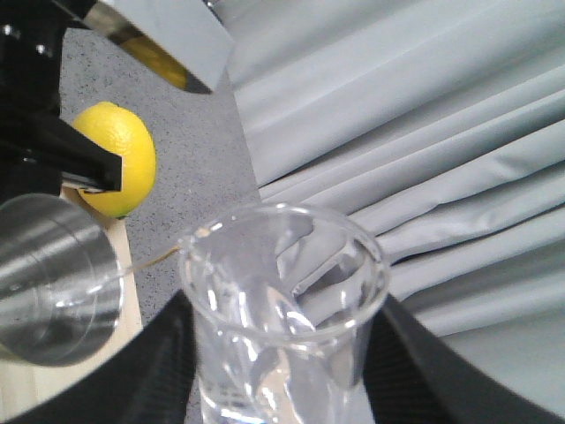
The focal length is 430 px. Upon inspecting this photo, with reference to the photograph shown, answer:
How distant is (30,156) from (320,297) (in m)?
0.111

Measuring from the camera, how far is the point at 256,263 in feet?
0.414

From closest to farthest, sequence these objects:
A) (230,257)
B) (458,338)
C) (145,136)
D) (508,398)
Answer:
(508,398) → (230,257) → (145,136) → (458,338)

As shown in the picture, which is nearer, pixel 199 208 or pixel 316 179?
pixel 199 208

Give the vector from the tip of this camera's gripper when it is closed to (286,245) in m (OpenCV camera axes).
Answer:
(0.000, -0.019, 0.010)

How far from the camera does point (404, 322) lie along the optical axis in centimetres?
9.4

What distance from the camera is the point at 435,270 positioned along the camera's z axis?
1.798 feet

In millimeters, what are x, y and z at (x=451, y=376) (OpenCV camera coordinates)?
(29, 30, 75)

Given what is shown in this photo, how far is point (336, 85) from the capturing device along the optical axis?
69.0 cm

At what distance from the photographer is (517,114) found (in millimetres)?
545

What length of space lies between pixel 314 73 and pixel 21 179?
635 mm

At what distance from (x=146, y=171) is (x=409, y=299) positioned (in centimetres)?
39.1

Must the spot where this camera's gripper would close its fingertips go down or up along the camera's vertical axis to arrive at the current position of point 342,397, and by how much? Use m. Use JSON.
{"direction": "down", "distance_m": 0.020}

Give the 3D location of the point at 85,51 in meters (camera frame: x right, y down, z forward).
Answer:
(-0.202, -0.152, 0.439)

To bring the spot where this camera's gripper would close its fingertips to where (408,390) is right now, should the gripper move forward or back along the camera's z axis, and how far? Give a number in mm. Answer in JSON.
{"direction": "back", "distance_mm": 34}

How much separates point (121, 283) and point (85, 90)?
0.345 m

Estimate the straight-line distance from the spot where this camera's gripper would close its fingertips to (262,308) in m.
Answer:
0.019

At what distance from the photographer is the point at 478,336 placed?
0.548m

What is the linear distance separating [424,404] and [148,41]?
0.113 meters

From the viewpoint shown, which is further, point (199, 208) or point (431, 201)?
point (431, 201)

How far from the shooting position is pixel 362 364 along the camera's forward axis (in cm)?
11.3

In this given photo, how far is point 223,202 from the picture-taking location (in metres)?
0.585

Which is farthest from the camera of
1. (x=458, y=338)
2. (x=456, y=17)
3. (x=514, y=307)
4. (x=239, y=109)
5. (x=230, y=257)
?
(x=239, y=109)

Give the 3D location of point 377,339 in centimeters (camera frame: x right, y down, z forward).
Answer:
(2.1, 3.2, 10.1)

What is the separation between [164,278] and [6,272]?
320 millimetres

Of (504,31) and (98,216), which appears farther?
(504,31)

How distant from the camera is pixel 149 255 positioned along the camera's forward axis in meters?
0.415
